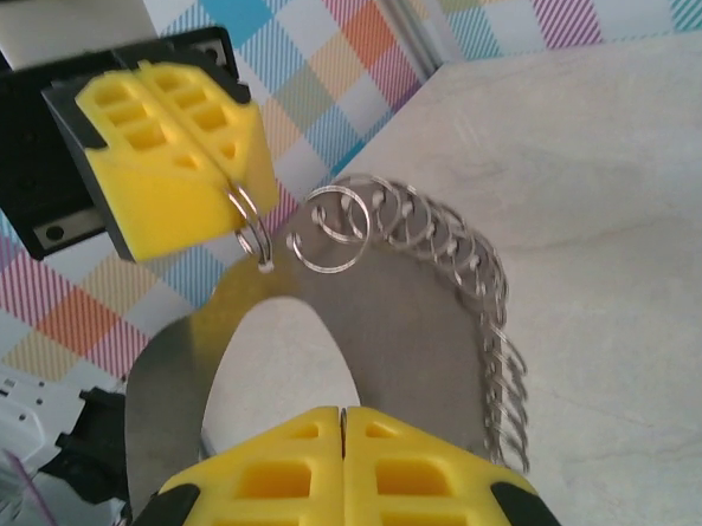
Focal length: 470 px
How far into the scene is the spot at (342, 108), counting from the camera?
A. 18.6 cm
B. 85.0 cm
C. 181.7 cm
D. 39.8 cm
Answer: B
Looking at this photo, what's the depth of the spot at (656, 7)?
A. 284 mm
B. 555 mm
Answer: B
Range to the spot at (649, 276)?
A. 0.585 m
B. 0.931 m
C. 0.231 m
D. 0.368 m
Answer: D
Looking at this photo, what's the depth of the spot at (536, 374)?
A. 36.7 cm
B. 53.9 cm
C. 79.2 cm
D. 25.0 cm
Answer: A
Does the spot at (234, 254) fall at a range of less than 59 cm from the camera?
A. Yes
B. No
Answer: B
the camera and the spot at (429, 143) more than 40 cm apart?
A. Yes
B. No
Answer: A
